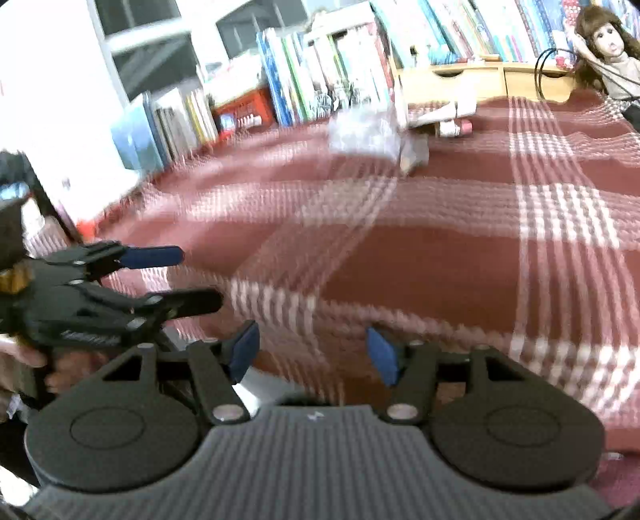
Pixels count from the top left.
**quick q: pixel x=490, y=246 under 30 cm from the cam? (Y/N)**
Y.

**Of pixel x=194, y=197 and pixel x=369, y=310, which one is farther from the camera?**
Pixel x=194, y=197.

**Estimate the distance that separates pixel x=369, y=310 and pixel x=376, y=292. I need it in centimetres.**
1.3 cm.

**Pixel x=334, y=239 is how far from the camera in centimetres?**
23.7 cm.

**Now find how far pixel x=194, y=197 is from pixel x=483, y=384. I need it in centimetres.**
49.5 cm.

**Find the distance between pixel x=376, y=292 and the camera. I need it in centimetres.**
17.7 cm.

**Is the distance from the camera to pixel x=413, y=192 smaller than the distance from the camera to pixel x=483, y=384? (Y/N)**
N.

